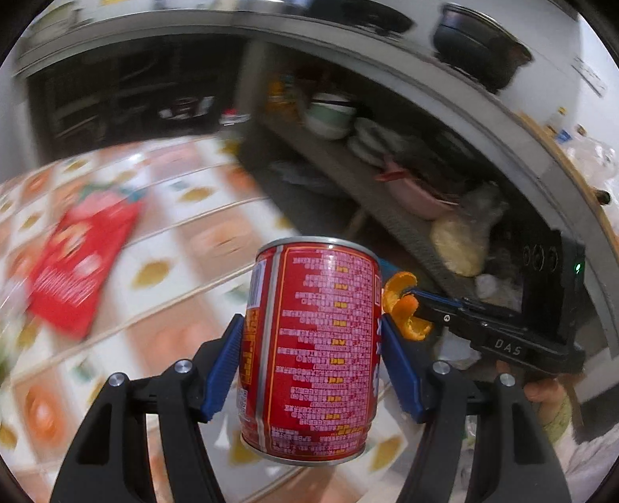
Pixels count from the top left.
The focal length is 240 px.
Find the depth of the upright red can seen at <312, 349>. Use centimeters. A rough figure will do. approximately 8cm
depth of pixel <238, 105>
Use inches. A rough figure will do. approximately 35in
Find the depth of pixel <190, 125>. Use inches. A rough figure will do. approximately 36in
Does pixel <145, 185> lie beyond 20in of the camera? no
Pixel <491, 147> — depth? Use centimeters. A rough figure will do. approximately 35cm
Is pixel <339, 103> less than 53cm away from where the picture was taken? no
